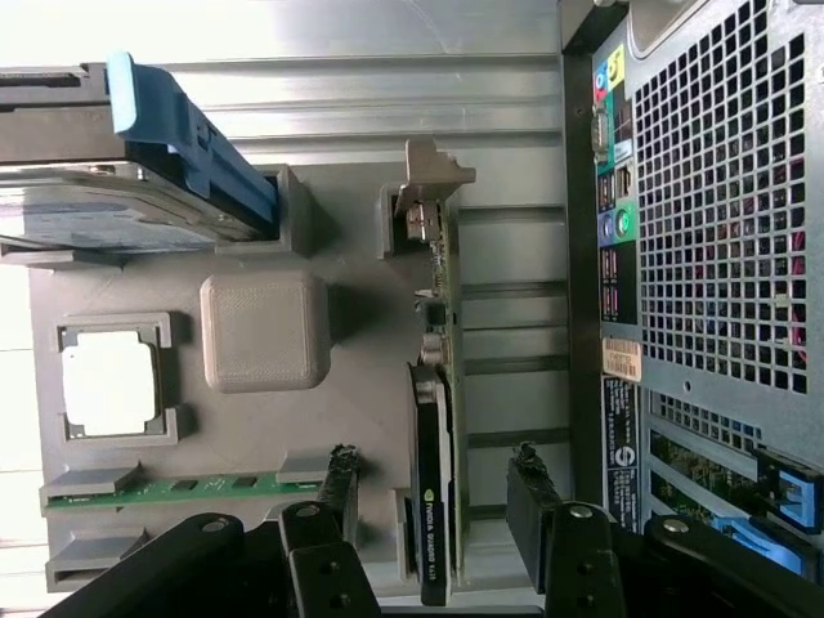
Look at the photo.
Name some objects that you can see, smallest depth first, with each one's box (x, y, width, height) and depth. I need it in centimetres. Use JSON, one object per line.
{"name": "hard drive", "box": [0, 54, 279, 198], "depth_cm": 10.7}
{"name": "green RAM stick", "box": [45, 473, 276, 37], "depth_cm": 24.5}

